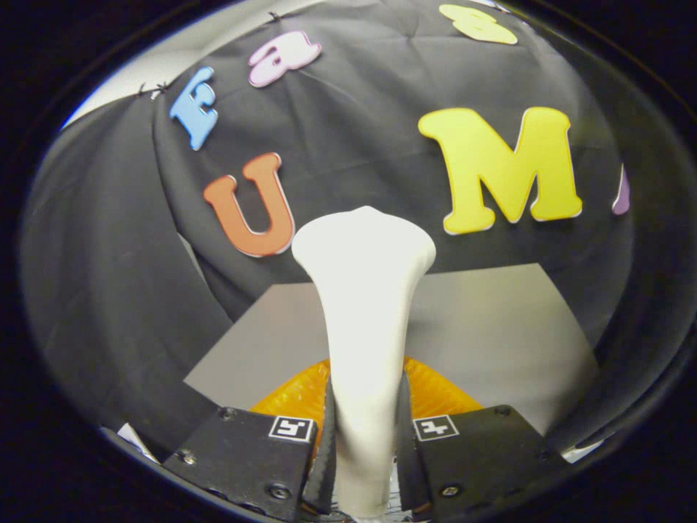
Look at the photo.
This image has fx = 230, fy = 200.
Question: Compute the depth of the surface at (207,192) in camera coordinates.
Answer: 61.2 centimeters.

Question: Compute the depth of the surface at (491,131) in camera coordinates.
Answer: 33.4 centimeters.

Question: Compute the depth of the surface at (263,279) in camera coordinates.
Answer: 70.8 centimeters.

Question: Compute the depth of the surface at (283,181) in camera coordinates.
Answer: 53.9 centimeters.

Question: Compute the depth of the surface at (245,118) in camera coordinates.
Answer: 46.3 centimeters.

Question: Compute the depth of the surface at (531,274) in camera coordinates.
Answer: 27.3 centimeters.

